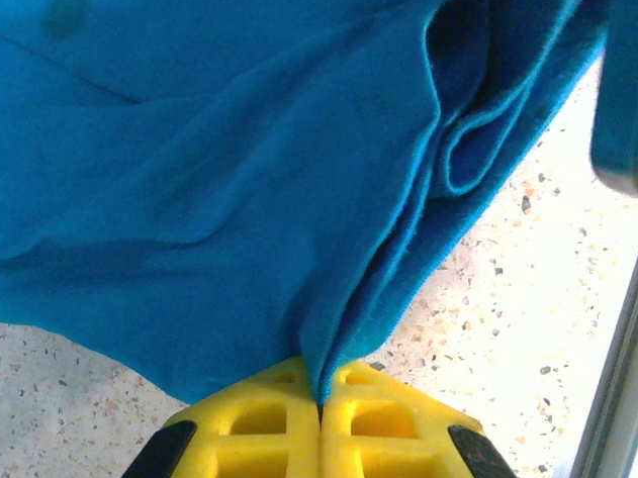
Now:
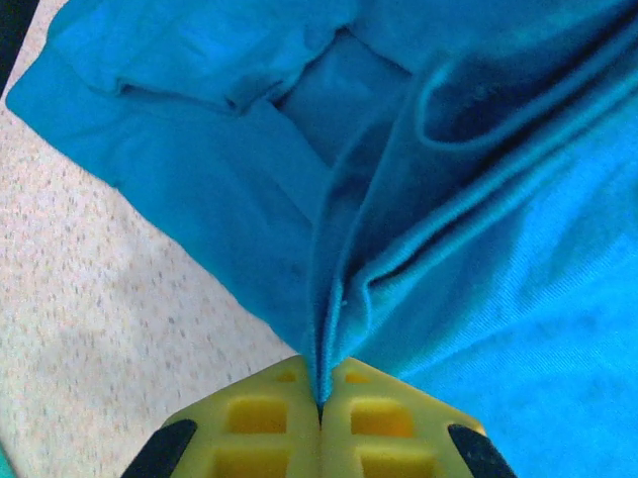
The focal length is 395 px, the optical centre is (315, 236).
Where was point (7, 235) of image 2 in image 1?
out of view
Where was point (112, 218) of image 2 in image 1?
out of view
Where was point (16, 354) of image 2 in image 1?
out of view
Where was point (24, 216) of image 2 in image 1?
out of view
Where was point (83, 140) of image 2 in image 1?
out of view
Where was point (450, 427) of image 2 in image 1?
on the gripper
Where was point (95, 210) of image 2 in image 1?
out of view
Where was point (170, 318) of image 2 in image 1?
out of view
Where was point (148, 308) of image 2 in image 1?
out of view
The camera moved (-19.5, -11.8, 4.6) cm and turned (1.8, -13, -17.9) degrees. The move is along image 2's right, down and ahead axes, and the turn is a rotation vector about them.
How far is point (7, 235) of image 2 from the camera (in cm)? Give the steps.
Same point in image 1: out of view, so can't triangulate
Depth ≈ 31.8 cm
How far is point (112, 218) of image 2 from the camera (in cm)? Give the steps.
Same point in image 1: out of view, so can't triangulate
Depth ≈ 26.8 cm
